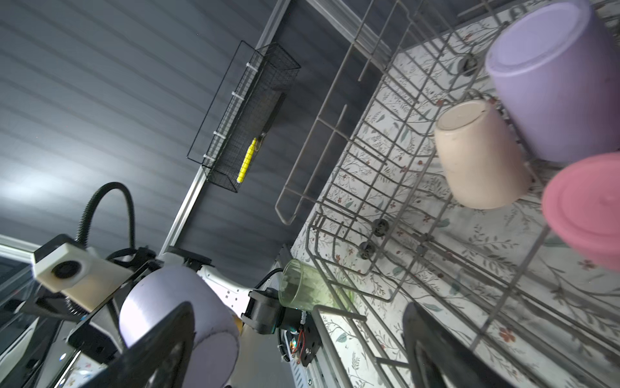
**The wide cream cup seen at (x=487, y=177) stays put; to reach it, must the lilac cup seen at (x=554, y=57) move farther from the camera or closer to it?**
Farther.

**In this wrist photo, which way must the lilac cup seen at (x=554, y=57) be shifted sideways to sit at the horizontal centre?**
Left.

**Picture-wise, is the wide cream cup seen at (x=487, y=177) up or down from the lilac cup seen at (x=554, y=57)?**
Down.

